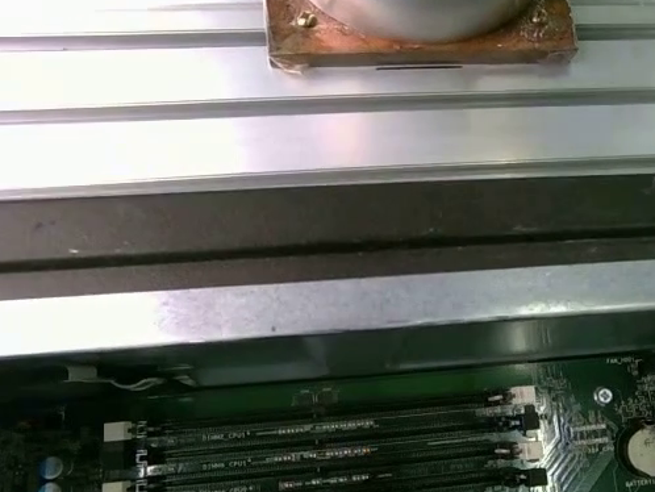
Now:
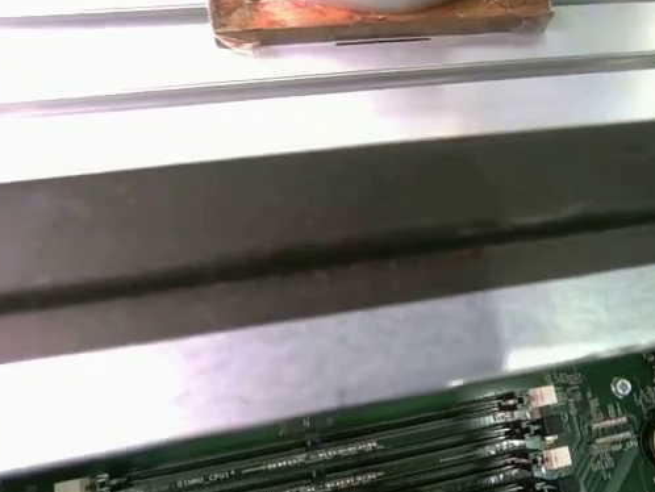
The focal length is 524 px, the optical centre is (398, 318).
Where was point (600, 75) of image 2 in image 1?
[620, 107]
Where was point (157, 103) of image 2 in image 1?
[216, 113]
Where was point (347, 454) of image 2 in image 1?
[347, 429]
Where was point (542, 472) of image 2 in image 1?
[517, 463]
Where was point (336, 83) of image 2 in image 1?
[372, 103]
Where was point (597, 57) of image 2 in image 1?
[619, 90]
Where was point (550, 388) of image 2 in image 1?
[531, 388]
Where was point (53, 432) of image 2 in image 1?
[116, 333]
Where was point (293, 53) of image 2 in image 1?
[338, 74]
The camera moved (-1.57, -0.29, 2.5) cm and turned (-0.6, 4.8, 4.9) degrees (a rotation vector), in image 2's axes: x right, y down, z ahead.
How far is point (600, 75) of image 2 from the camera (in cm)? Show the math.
Same point in image 1: (620, 107)
Lens distortion: small
With the camera's turn undone = (620, 107) rotated by (0.6, -4.8, -4.9) degrees = (552, 91)
Parallax in x = 552 - 600 = -48 px
Pixels from centre = 552 - 398 = 154 px
Depth = (focal length * move right - pixels from centre * move ahead) / parallax = (524 * (-1.57) - 154 * 2.5) / (-48) = (-822.68 - 385) / (-48) = -1207.68 / (-48) = 25.2 cm
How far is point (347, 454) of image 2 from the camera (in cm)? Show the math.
Same point in image 1: (347, 429)
Lens distortion: small
With the camera's turn undone = (347, 429) rotated by (0.6, -4.8, -4.9) degrees = (312, 430)
Parallax in x = 312 - 347 = -35 px
Pixels from centre = 312 - 398 = -86 px
Depth = (focal length * move right - pixels from centre * move ahead) / parallax = (524 * (-1.57) - (-86) * 2.5) / (-35) = (-822.68 - (-215)) / (-35) = -607.68 / (-35) = 17.4 cm
